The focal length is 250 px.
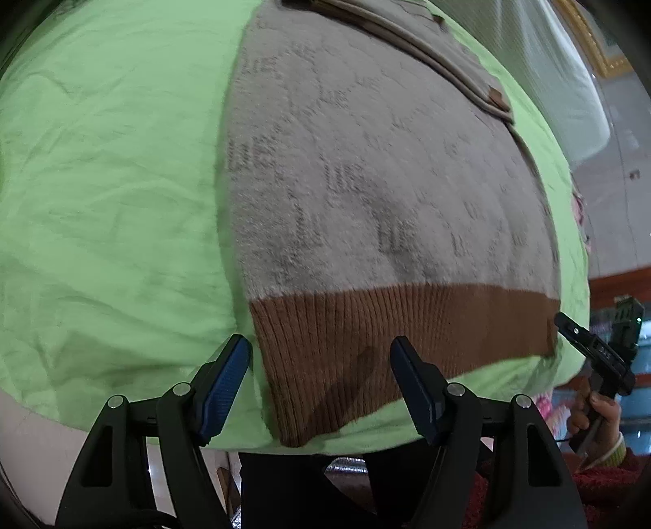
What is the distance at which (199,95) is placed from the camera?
121mm

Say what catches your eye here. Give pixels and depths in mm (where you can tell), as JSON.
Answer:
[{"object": "green sheet", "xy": [102, 183]}, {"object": "brown ribbed hem", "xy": [366, 338], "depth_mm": 126}, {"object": "beige patterned knit sweater", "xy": [366, 171], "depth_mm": 149}]

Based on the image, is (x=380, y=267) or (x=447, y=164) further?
(x=447, y=164)

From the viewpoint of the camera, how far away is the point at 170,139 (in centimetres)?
11.1

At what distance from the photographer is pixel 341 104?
15.9 cm

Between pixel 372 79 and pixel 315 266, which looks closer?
pixel 315 266

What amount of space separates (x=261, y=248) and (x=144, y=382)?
88mm

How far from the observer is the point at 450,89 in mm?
262

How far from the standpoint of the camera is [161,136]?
10.9cm

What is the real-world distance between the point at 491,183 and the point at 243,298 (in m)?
0.29

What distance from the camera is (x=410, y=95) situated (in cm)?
20.3

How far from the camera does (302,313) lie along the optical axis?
11.6 centimetres

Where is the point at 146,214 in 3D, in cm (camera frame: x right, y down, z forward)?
(-8.6, -2.8, 10.1)

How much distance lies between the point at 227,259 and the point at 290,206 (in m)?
0.04

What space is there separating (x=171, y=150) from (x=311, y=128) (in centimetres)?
8.6

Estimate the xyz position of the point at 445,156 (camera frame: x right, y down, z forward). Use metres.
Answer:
(0.118, -0.109, 0.199)

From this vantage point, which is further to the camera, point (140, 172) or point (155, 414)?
point (140, 172)

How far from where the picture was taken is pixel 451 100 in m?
0.25
